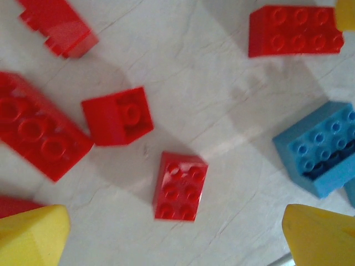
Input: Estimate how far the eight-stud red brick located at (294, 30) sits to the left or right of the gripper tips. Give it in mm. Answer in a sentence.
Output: Seen from the wrist camera, the eight-stud red brick located at (294, 30) is offset from the fingertips by 80 mm to the right.
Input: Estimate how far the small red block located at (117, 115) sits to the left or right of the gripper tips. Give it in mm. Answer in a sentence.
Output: Seen from the wrist camera, the small red block located at (117, 115) is offset from the fingertips by 33 mm to the left.
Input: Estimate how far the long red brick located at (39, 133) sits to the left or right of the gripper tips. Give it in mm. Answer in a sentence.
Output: Seen from the wrist camera, the long red brick located at (39, 133) is offset from the fingertips by 81 mm to the left.
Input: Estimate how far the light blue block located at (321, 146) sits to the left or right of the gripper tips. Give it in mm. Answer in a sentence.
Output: Seen from the wrist camera, the light blue block located at (321, 146) is offset from the fingertips by 118 mm to the right.
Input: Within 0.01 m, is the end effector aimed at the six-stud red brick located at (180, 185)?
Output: No.
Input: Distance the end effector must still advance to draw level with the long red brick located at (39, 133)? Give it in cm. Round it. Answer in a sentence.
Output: Along the gripper's pointing direction, the long red brick located at (39, 133) lies ahead of the fingertips by 5 cm.
